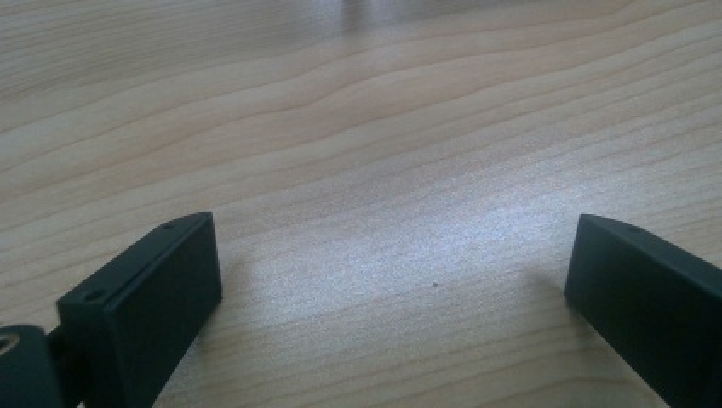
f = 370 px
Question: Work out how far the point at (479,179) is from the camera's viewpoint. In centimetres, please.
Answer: 11.2 cm.

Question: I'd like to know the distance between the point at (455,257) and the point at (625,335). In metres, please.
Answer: I'd say 0.042 m.

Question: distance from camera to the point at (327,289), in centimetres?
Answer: The depth is 9.7 cm.

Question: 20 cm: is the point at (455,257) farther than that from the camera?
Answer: No

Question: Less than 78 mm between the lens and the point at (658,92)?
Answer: No

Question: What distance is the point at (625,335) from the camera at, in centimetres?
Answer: 6.8 cm from the camera.

